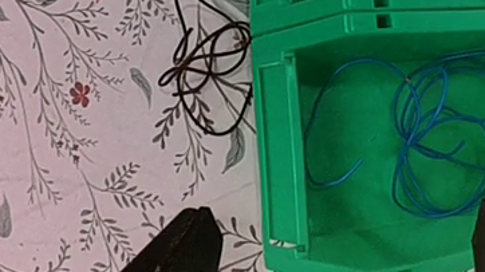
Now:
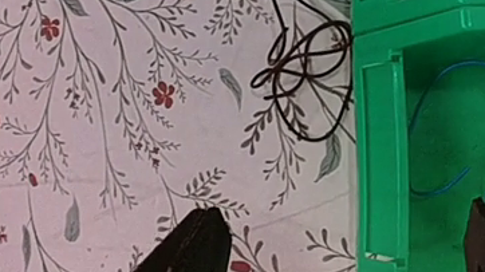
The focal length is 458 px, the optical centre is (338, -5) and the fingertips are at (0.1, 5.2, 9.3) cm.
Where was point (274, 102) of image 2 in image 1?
[180, 99]
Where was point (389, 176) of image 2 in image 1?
[286, 168]
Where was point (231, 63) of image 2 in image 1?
[140, 63]
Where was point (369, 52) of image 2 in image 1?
[264, 53]
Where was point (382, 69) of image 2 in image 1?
[277, 68]
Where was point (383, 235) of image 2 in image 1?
[284, 223]
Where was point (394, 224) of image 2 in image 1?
[293, 213]
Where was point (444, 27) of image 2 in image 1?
[329, 31]
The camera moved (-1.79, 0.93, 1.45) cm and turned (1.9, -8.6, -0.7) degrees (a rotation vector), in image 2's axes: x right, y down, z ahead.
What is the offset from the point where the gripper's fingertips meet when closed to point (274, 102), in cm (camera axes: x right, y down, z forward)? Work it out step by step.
In image 1: (180, 99)
Lens distortion: too large to triangulate
Depth by eye ≈ 23.8 cm
Right of the camera ≈ -3.4 cm
Down from the camera ≈ 5.7 cm
From the fingertips = (right, down, depth) - fingertips = (-3.4, 5.7, 23.8) - (0.1, 5.2, 9.3) = (-3.5, 0.5, 14.5) cm
Between the fingers? no
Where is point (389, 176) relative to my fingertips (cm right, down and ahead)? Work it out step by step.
In image 1: (286, 168)
Lens distortion: too large to triangulate
Depth by eye ≈ 19.0 cm
Right of the camera ≈ 2.2 cm
Down from the camera ≈ 8.0 cm
From the fingertips = (right, down, depth) - fingertips = (2.2, 8.0, 19.0) - (0.1, 5.2, 9.3) = (2.1, 2.8, 9.7) cm
Between the fingers? no
